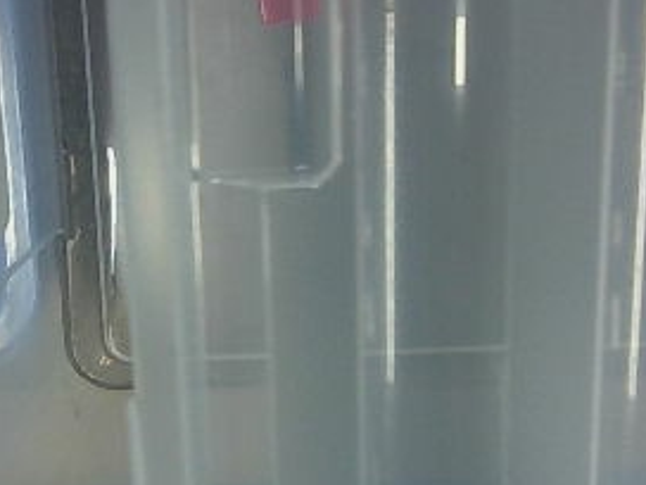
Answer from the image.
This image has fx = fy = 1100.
**Question:** Tell me if pixel column 43, row 291 is nearer to the camera than 300 millimetres. True or false?
**Answer:** false

**Question:** Which is farther out, pixel column 96, row 205 or pixel column 5, row 103?
**Answer:** pixel column 96, row 205

**Question:** Length of the straight line joining pixel column 96, row 205 and pixel column 72, row 255, in mm? Number only.
**Answer:** 23

**Question:** If you measured straight from pixel column 43, row 291 to pixel column 5, row 103 with a ruler, what would you get, in mm? Number only.
**Answer:** 83

**Question:** depth of pixel column 43, row 196
(in mm) Number only.
**Answer:** 418

**Question:** How far is pixel column 43, row 196 from pixel column 22, row 293, in mm? Number only.
**Answer:** 44

